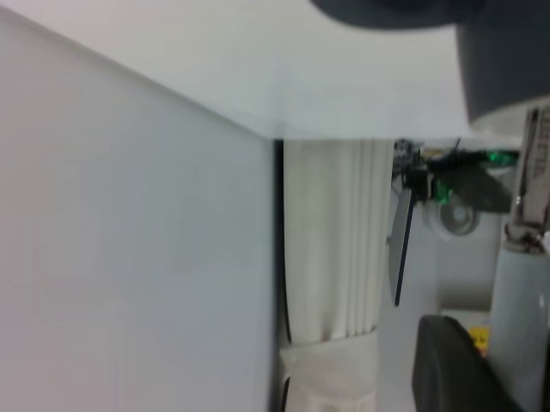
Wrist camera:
the spot at pixel (x=63, y=129) z distance from camera: 378 mm
farther from lens, the spot at pixel (x=273, y=186) or the spot at pixel (x=103, y=311): the spot at pixel (x=273, y=186)
true distance the spot at pixel (x=445, y=196) to the spot at pixel (x=29, y=222): 2160 mm
the spot at pixel (x=445, y=196) camera depth: 2302 mm
the spot at pixel (x=29, y=222) observed depth: 351 mm
